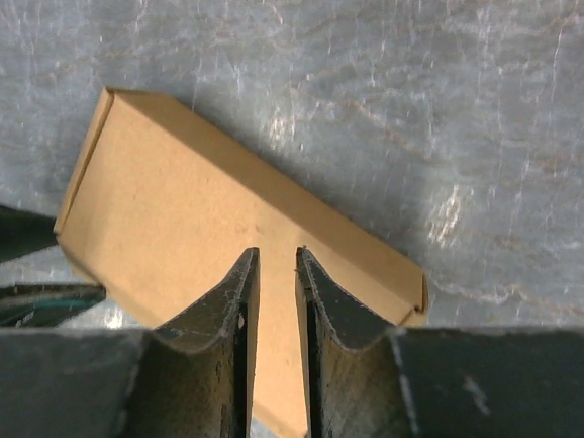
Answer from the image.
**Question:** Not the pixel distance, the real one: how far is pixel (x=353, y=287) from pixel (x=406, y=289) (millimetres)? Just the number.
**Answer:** 25

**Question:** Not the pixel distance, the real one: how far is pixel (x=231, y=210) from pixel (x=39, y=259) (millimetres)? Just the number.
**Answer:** 201

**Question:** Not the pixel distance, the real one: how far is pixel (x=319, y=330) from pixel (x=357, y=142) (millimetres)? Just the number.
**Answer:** 151

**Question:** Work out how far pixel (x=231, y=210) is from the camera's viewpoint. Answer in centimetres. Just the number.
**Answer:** 19

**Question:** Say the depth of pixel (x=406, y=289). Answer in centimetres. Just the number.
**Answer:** 18

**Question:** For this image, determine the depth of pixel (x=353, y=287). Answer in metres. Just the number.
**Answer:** 0.17

